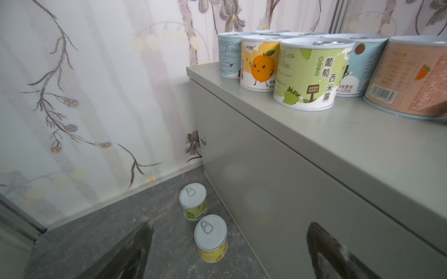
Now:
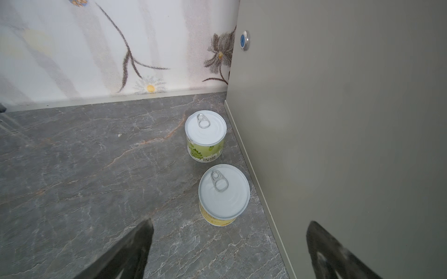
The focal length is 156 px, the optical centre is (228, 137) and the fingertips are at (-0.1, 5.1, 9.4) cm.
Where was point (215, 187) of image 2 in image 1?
[205, 232]
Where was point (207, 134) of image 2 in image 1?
[194, 199]
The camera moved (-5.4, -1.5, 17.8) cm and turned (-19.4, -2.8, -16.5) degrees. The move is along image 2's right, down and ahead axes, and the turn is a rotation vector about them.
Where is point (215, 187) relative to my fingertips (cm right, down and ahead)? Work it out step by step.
Match in image 1: (205, 232)
Lens distortion: small, but non-square pixels can throw off triangulation
Depth ≈ 22.8 cm
Right of the camera ≈ -1.8 cm
Down from the camera ≈ 6.8 cm
From the fingertips = (right, down, depth) - fingertips = (-1.8, 6.8, 22.8) - (-0.1, 5.1, 9.4) = (-1.7, 1.7, 13.4) cm
Is that point where the fingertips would close? no
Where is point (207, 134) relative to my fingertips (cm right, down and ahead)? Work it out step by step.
Match in image 1: (194, 199)
Lens distortion: small, but non-square pixels can throw off triangulation
Depth ≈ 27.8 cm
Right of the camera = (x - centre x) * depth / focal length = (207 - 228) * 27.8 / 156 = -3.7 cm
Down from the camera = (y - centre y) * depth / focal length = (134 - 137) * 27.8 / 156 = -0.5 cm
From the fingertips = (right, down, depth) - fingertips = (-3.7, -0.5, 27.8) - (-0.1, 5.1, 9.4) = (-3.6, -5.6, 18.4) cm
Is that point where the fingertips would close? no
